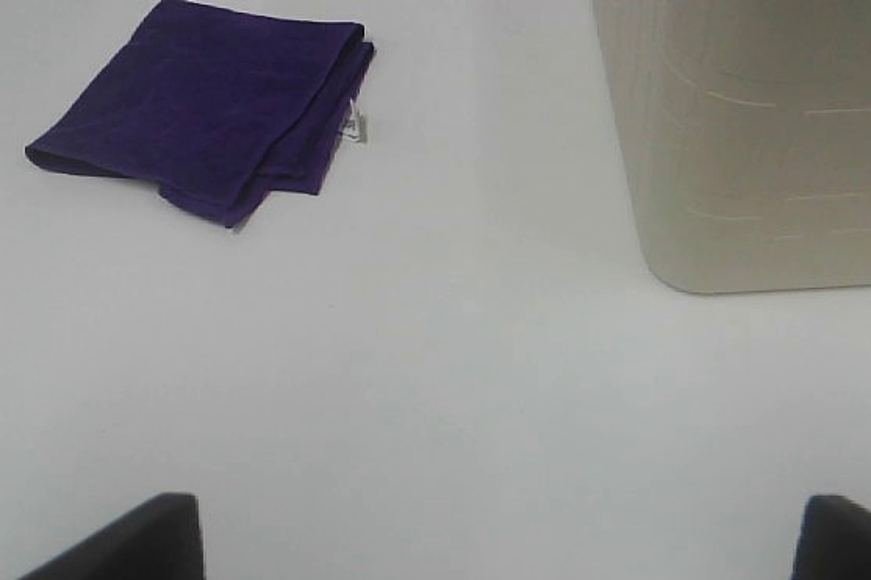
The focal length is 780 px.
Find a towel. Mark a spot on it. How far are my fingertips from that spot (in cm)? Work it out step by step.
Where the fingertips would meet: pixel (502, 551), depth: about 12.0 cm
Towel: pixel (221, 105), depth: about 47.7 cm
Ahead = object depth - fingertip depth = 47.7 - 12.0 = 35.7 cm
Right of the fingertips: about -16.9 cm
Down from the fingertips: about -17.8 cm
Total distance = sqrt(ahead^2 + right^2 + down^2) = sqrt(35.7^2 + (-16.9)^2 + (-17.8)^2) = 43.3 cm
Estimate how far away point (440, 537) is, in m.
0.343
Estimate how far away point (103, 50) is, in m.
0.539
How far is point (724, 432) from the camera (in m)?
0.370
